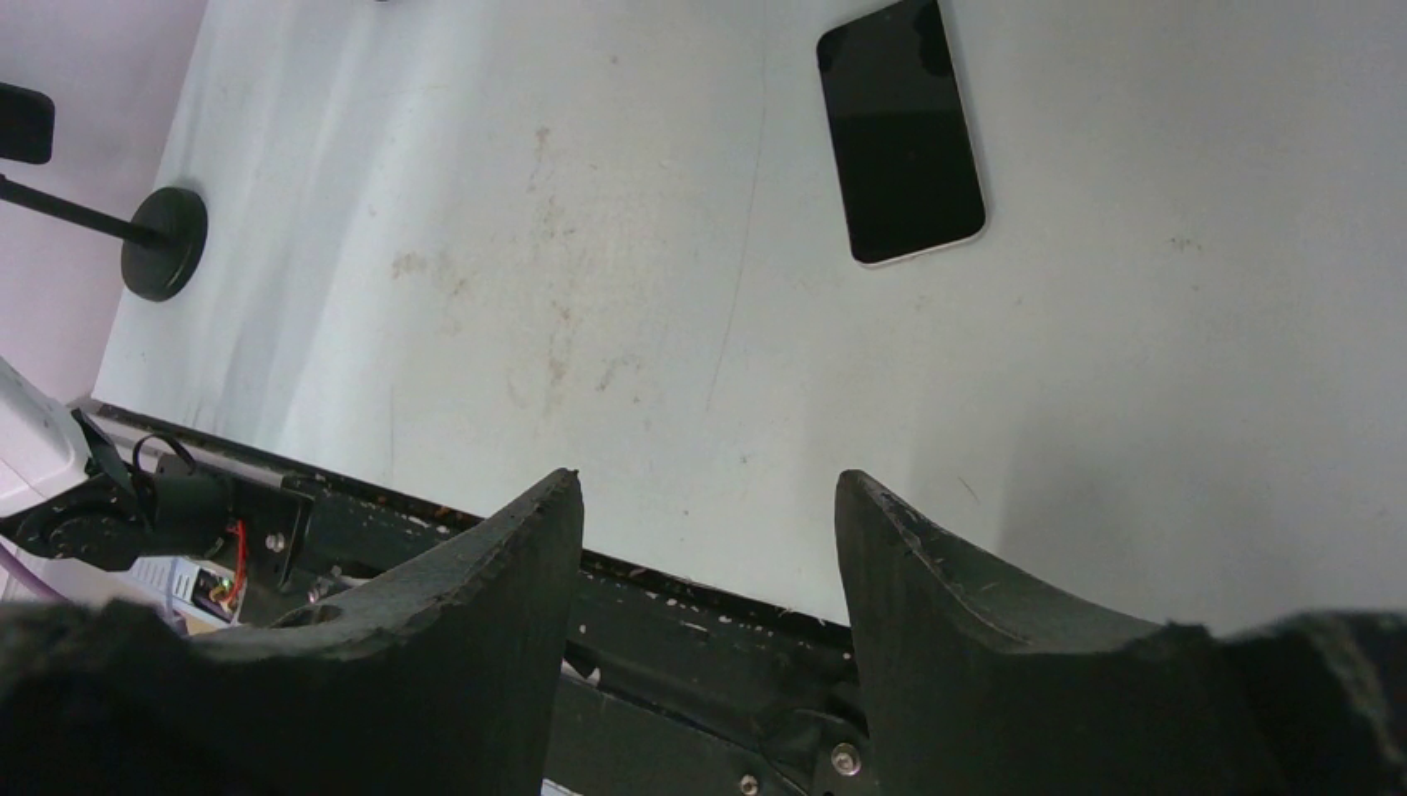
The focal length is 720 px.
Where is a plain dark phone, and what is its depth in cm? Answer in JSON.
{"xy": [911, 191], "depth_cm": 37.3}
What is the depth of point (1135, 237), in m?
0.331
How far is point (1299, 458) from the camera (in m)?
0.292
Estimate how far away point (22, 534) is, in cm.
43.0
